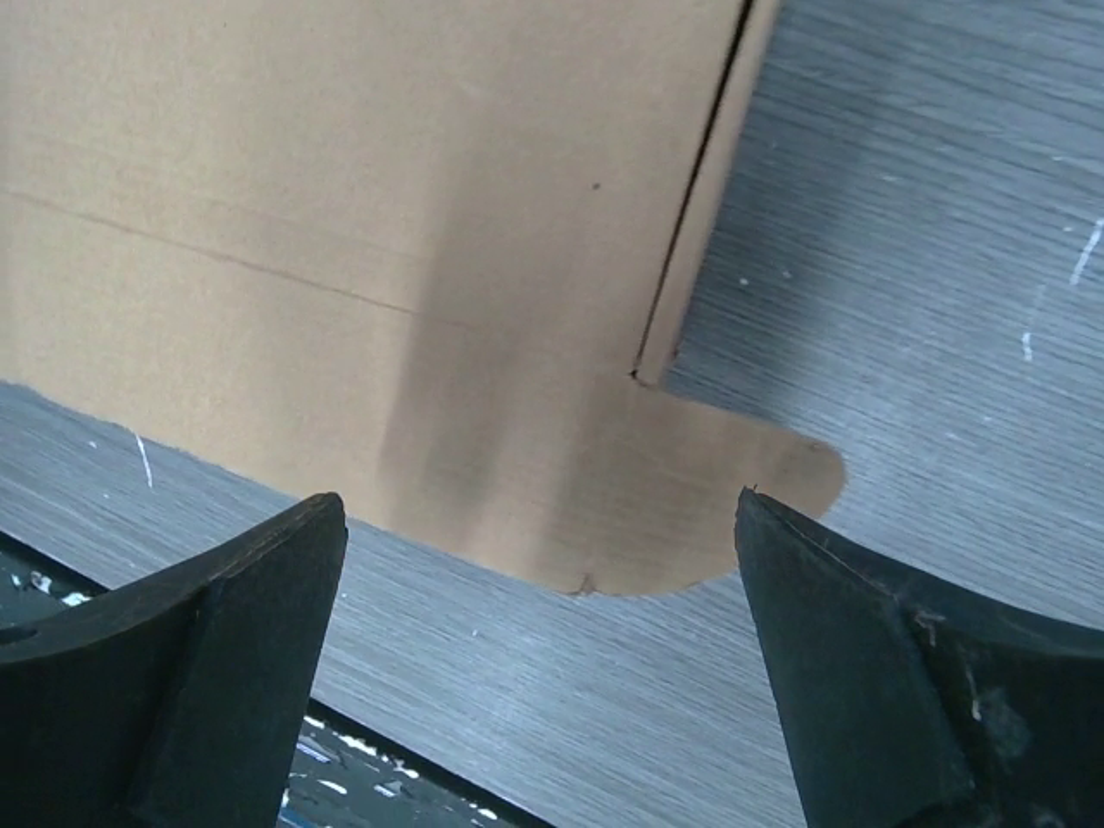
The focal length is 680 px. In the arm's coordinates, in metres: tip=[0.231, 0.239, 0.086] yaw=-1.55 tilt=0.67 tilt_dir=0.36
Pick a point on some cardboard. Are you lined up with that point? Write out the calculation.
Cardboard: at (347, 245)
Going straight down, the gripper lands at: (546, 485)
Offset right in the image ≈ -0.047 m
Offset up in the image ≈ 0.054 m
Image right, in the arm's axes = (cos(yaw), sin(yaw)) = (cos(-1.55), sin(-1.55)) = (0.021, -1.000)
Image up, in the arm's axes = (-sin(yaw), cos(yaw)) = (1.000, 0.021)
Move = offset right · image right + offset up · image up = -0.047 · (0.021, -1.000) + 0.054 · (1.000, 0.021) = (0.053, 0.048) m
New position = tip + move = (0.231, 0.239) + (0.053, 0.048) = (0.284, 0.287) m
Length of the move = √(0.053² + 0.048²) = 0.072 m
Lined up (within 0.02 m)? 0.072 ≥ 0.02, so no
